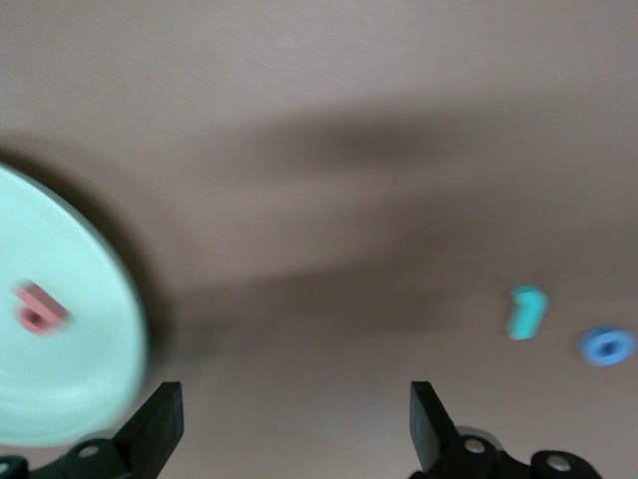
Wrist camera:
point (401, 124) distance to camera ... 0.20 m.
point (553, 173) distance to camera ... 0.20 m.
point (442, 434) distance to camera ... 0.11 m.
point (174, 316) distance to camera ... 0.25 m.
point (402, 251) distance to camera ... 0.22 m.
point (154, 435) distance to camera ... 0.12 m.
